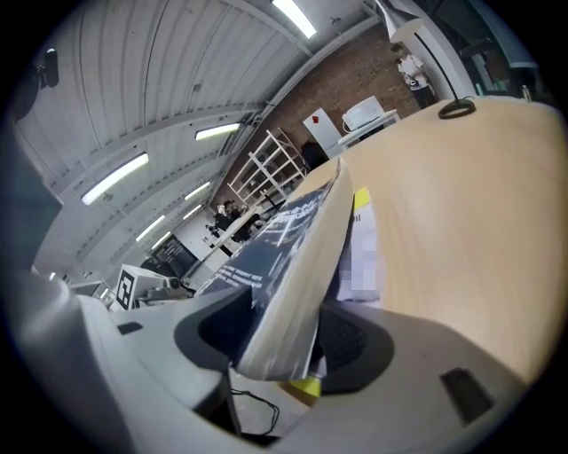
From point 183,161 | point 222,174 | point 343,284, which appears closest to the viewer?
point 343,284

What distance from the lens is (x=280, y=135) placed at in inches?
139.47

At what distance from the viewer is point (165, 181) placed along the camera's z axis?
2.811 m

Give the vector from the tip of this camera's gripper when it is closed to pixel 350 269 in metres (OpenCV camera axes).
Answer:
(0.074, -0.010, 0.013)

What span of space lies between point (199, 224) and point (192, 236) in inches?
24.88

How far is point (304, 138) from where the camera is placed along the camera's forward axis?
338.1 cm

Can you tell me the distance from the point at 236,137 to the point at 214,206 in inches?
136.98

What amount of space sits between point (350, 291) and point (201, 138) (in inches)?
126.18

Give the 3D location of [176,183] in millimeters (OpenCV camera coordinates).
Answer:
(-3339, -1349, 3449)

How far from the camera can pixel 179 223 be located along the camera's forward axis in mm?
5303

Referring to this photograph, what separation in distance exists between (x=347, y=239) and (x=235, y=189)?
5.827 meters

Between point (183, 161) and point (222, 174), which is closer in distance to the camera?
point (183, 161)

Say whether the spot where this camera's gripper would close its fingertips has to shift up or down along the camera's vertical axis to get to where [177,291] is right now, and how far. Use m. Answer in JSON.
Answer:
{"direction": "down", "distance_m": 0.055}

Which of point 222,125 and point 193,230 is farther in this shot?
point 193,230

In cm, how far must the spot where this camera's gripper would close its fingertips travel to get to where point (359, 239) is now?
10.6

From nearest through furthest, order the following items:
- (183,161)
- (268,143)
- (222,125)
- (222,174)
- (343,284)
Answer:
(343,284) < (222,125) < (183,161) < (268,143) < (222,174)

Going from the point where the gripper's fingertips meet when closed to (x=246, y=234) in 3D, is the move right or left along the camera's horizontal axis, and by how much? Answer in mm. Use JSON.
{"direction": "left", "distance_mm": 495}

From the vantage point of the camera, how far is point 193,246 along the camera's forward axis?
544.0 cm

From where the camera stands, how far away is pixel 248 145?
4317 millimetres

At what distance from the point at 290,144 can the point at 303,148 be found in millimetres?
462

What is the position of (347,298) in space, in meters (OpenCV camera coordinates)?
(0.055, 0.061, 0.098)

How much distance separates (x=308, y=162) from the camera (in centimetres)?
351.3

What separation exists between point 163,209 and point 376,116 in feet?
20.895

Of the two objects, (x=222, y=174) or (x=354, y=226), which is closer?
(x=354, y=226)

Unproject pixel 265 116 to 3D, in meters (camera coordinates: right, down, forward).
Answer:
(-0.480, -3.215, 3.260)

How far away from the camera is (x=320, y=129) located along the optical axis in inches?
99.54

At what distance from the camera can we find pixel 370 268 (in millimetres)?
104
